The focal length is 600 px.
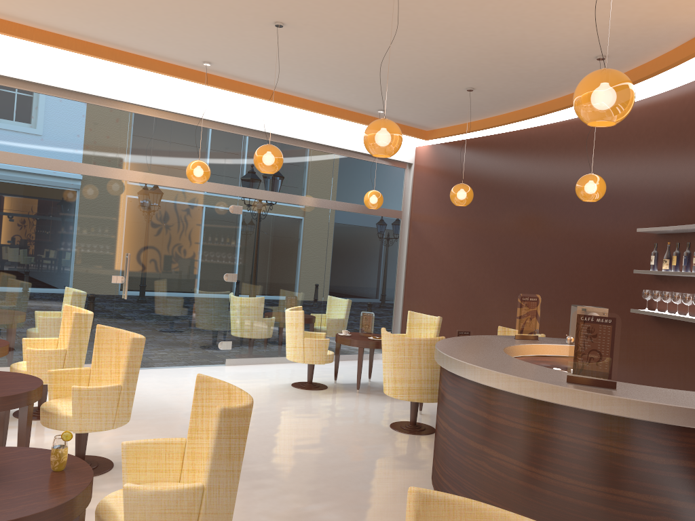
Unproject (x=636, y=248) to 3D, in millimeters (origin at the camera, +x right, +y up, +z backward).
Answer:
(3276, 134, -6811)

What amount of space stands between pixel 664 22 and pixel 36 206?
7.00 m

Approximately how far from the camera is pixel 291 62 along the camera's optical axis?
7.19 m

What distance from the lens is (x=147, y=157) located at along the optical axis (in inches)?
316

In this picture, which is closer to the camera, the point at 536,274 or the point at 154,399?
the point at 154,399

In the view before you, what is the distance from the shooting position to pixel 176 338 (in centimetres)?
838

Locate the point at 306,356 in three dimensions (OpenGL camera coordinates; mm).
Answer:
(-516, -1207, -7567)

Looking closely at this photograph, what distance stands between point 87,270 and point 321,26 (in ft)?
13.9

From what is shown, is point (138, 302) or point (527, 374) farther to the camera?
point (138, 302)

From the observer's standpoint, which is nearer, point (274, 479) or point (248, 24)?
point (274, 479)

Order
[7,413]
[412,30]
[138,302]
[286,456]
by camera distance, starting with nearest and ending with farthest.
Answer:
[7,413] → [286,456] → [412,30] → [138,302]

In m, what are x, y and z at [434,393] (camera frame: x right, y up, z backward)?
(0.86, -1.31, -5.95)

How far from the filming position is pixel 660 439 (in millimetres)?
3057

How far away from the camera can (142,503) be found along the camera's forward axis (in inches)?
98.7

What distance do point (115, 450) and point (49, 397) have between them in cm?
71

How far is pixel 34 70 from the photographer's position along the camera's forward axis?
7.12m

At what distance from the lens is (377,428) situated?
6153 millimetres

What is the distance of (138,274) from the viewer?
8.04 m

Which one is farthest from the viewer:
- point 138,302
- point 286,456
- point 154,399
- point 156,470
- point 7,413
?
point 138,302

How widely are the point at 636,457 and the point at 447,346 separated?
5.39 feet

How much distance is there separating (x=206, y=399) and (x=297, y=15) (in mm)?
4047

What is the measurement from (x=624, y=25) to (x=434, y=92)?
289 centimetres

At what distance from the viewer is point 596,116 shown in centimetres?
306
